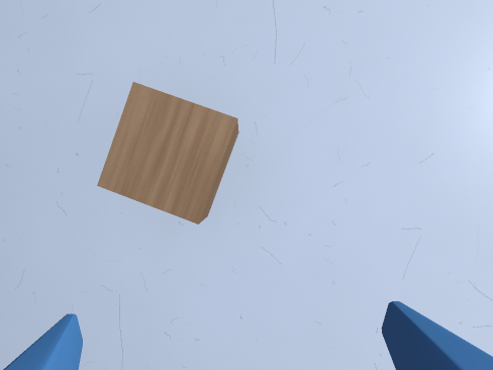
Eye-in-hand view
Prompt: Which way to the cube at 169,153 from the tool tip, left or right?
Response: That's left.

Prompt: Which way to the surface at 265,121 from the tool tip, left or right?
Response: That's right.

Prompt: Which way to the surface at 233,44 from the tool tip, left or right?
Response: That's right.

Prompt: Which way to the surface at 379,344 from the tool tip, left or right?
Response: That's right.

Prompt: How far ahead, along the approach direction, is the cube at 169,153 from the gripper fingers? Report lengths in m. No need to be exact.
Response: Roughly 0.07 metres.

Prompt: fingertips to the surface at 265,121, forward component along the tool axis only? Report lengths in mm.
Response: The surface at 265,121 is 112 millimetres ahead.

